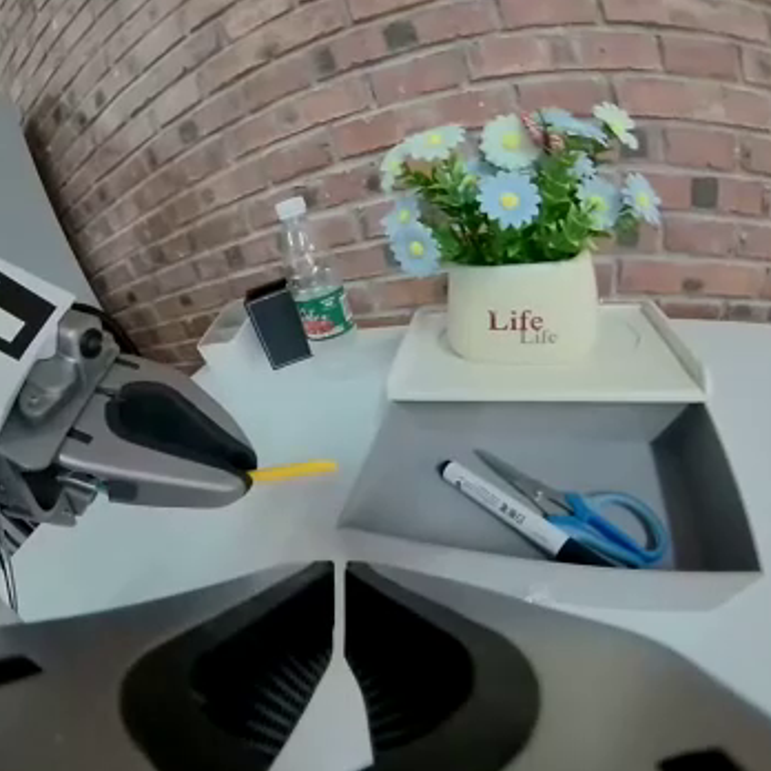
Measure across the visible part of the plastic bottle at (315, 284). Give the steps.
Physical size ~ 17.0 cm
Opposite edges: (286, 200), (334, 338)
Apparent size = sqrt((334 - 286)**2 + (338 - 200)**2) = 146 px
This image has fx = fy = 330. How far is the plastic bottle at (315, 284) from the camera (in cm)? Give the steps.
Depth = focal length * physical size / apparent size = 330 * 17.0 / 146 = 38.4 cm
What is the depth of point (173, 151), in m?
0.472
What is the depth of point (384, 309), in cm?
54.7
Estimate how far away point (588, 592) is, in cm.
14.7
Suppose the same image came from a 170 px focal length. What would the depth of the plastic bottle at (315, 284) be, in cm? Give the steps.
Depth = focal length * physical size / apparent size = 170 * 17.0 / 146 = 19.8 cm
